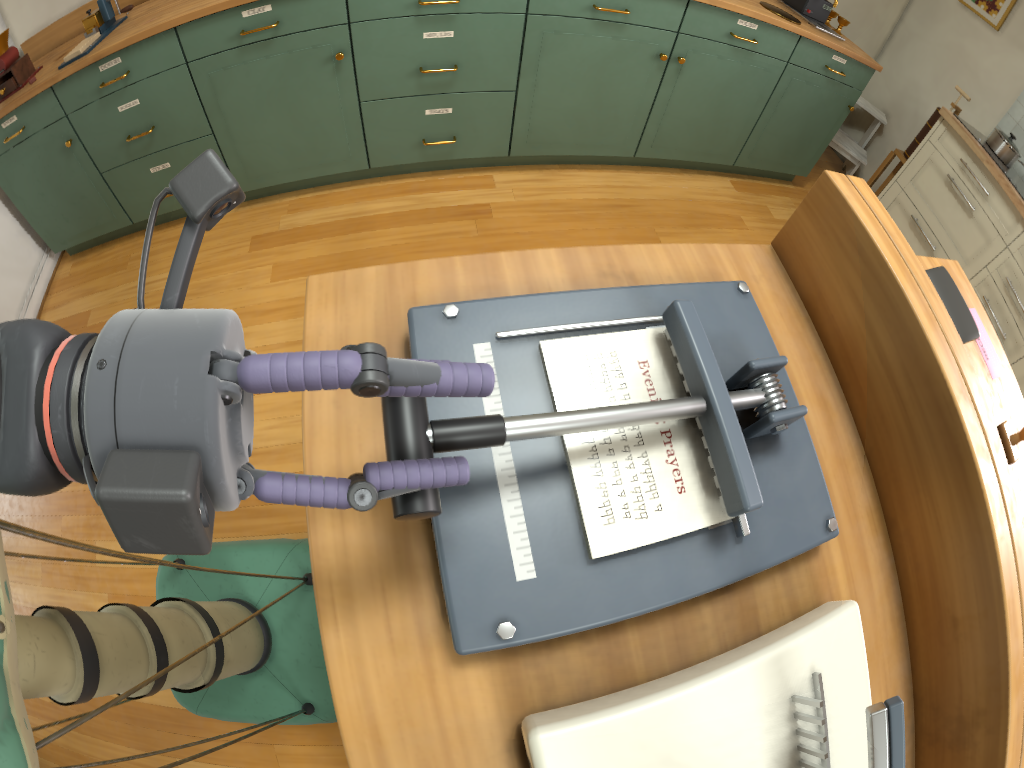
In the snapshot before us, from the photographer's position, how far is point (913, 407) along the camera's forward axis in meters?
0.28

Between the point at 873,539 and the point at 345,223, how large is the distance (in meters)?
1.67

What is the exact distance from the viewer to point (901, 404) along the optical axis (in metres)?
0.29

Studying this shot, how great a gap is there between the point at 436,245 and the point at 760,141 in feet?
4.92

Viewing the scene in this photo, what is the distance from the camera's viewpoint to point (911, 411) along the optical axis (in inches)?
11.09

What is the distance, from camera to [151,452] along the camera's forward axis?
112 mm

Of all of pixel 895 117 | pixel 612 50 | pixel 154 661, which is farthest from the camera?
pixel 895 117

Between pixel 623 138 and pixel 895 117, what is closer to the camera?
pixel 623 138

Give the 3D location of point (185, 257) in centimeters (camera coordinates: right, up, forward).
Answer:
(-12.9, 5.0, 14.1)

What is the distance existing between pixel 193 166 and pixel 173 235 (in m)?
1.88

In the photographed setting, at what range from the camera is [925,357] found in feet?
0.86

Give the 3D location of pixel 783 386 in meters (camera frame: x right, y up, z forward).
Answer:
(0.223, -0.002, 0.325)

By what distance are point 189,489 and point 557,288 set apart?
322 millimetres

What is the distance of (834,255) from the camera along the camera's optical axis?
349 mm

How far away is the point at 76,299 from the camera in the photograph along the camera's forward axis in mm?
1258

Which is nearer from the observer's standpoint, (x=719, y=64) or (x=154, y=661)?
(x=154, y=661)

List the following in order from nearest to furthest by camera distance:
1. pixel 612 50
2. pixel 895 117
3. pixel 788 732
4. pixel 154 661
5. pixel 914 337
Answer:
1. pixel 788 732
2. pixel 914 337
3. pixel 154 661
4. pixel 612 50
5. pixel 895 117

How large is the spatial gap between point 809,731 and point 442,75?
5.359ft

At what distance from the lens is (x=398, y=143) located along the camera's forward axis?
4.640ft

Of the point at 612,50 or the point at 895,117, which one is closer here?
the point at 612,50

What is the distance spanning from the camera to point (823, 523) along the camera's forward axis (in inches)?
10.98

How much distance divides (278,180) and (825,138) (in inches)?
94.99

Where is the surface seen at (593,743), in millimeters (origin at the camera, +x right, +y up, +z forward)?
(46, -204, 197)
